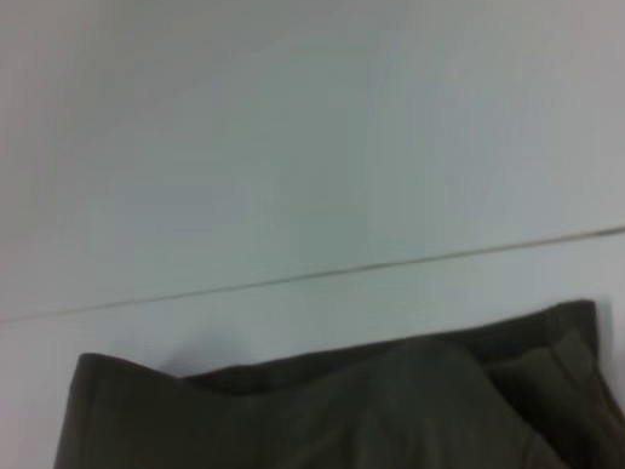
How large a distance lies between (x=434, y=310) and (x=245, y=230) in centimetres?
13.9

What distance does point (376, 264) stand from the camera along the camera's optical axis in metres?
0.36

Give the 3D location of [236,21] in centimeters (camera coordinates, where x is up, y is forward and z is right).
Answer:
(16.8, 58.2, -6.0)

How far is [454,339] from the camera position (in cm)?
30.8

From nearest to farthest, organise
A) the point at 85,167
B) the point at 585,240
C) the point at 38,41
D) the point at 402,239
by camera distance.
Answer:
the point at 585,240, the point at 402,239, the point at 85,167, the point at 38,41

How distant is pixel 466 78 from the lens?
0.41m

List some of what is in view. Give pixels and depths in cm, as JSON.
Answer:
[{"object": "shirt", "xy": [327, 449], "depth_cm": 27.1}]

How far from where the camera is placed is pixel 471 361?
0.856ft

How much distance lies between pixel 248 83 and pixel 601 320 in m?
0.31

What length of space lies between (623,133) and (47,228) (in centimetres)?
38.9

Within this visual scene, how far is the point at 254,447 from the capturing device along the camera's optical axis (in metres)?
0.29

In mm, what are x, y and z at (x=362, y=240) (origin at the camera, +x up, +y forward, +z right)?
(-3, 373, 26)

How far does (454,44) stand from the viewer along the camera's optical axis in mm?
432

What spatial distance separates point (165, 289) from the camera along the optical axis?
0.43 m

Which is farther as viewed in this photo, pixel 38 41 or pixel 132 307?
pixel 38 41

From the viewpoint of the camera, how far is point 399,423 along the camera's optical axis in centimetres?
25.7

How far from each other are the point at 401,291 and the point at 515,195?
0.07 m

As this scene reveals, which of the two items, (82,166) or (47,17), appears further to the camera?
(47,17)
